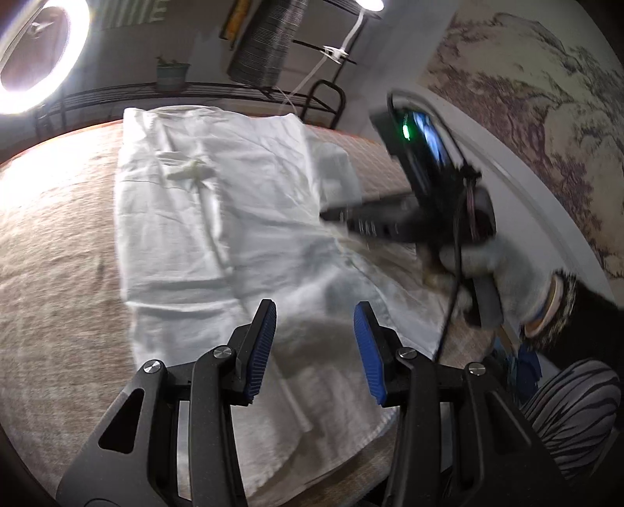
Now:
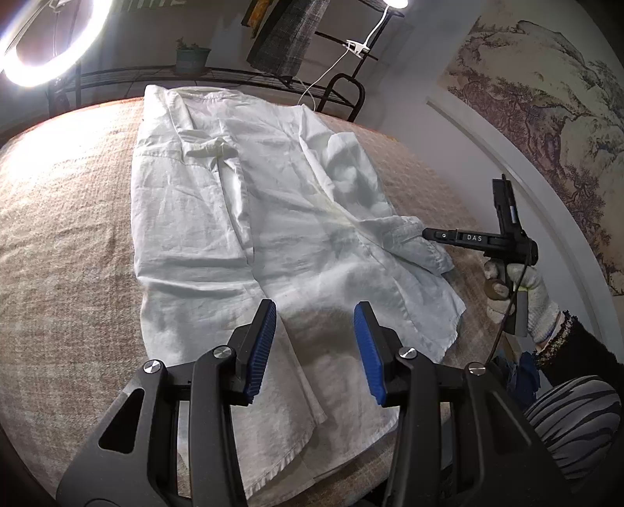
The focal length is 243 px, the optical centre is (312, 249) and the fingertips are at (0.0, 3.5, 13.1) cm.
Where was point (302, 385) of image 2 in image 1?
[286, 397]
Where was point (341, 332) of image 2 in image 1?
[322, 344]
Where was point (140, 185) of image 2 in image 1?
[123, 211]
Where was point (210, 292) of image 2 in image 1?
[193, 313]
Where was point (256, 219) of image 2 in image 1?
[235, 238]
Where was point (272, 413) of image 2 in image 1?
[257, 425]
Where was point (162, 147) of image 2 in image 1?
[142, 171]
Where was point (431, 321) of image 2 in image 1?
[417, 326]
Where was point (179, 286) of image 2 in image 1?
[164, 309]
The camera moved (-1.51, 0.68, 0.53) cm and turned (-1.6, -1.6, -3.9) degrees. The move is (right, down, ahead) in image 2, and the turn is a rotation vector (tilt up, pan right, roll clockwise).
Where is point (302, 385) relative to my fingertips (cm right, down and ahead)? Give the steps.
Match in image 1: (286, 397)
Lens distortion: too large to triangulate
Estimated depth ≈ 15.5 cm
Right of the camera ≈ -0.8 cm
Down from the camera ≈ 9.9 cm
From the fingertips = (right, down, depth) - fingertips = (-0.8, 9.9, 15.5) - (0.0, 3.5, 13.1) = (-0.8, 6.4, 2.4) cm
Between the fingers? no
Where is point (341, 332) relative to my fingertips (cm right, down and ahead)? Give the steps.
Match in image 1: (322, 344)
Lens distortion: small
With the camera's turn undone = (322, 344) rotated by (1.6, 1.6, 3.9) degrees = (322, 337)
Shift in x = 322 - 341 = -19 px
Pixels from centre = 322 - 312 = 10 px
Depth = (focal length · move right - pixels from centre · move ahead) / shift = (243 · (-1.51) - 10 · 0.53) / (-19) = (-366.93 - 5.3) / (-19) = -372.23 / (-19) = 19.6 cm
Right of the camera ≈ 2.4 cm
Down from the camera ≈ 7.1 cm
From the fingertips = (right, down, depth) - fingertips = (2.4, 7.1, 19.6) - (0.0, 3.5, 13.1) = (2.4, 3.6, 6.5) cm
Between the fingers? no
